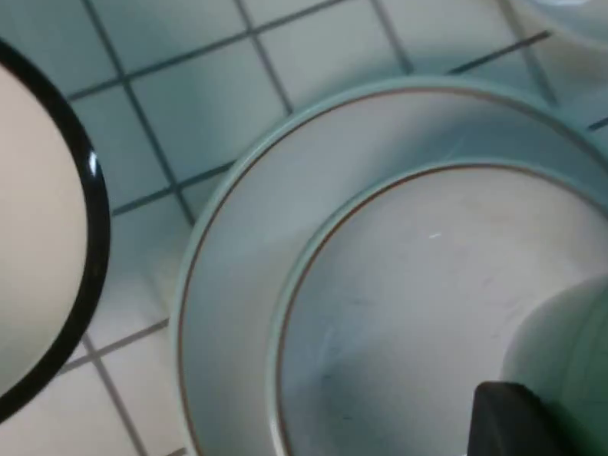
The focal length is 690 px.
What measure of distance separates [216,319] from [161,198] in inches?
1.58

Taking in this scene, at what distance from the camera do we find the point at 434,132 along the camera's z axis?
21.7 cm

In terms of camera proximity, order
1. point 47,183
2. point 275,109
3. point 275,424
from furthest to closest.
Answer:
point 275,109 > point 275,424 > point 47,183

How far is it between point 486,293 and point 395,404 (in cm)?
4.6

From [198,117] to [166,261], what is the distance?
45 millimetres

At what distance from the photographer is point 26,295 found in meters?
0.173

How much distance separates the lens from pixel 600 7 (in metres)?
0.248

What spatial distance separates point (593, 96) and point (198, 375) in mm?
164

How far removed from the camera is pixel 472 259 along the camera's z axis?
0.736ft

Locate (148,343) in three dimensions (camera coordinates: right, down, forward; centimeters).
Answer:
(-4.6, 3.4, 20.4)

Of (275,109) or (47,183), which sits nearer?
(47,183)

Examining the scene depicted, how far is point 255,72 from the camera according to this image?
0.218m

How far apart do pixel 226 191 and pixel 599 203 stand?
0.398ft

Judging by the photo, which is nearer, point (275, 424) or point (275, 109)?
point (275, 424)

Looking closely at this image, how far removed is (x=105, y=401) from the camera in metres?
0.201

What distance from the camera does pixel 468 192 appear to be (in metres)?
0.222

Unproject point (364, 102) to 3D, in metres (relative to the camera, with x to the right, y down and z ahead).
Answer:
(0.018, -0.037, 0.206)

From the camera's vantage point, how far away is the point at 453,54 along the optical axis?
0.765 feet

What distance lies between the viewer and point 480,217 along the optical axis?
0.738 feet

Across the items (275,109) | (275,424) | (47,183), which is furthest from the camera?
(275,109)

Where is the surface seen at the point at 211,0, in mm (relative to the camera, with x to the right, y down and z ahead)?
(-29, -70, 217)

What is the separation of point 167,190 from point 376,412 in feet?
0.308

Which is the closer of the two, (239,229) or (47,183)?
(47,183)
